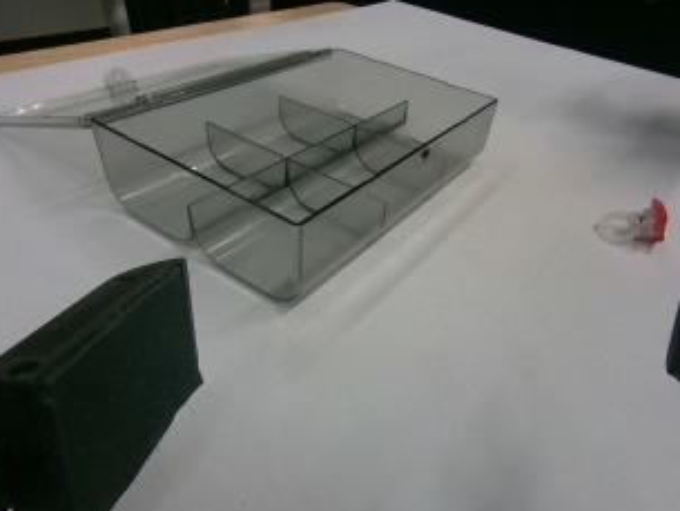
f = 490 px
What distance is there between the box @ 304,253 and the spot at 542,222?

6 in.

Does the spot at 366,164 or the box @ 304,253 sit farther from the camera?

The spot at 366,164.

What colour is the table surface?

The table surface is white.

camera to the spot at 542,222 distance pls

11 in.

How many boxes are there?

Just one.

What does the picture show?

An open, see-through plastic box with dividers sits on a table near a small clear and red object, with dark gripper fingers at the edges.

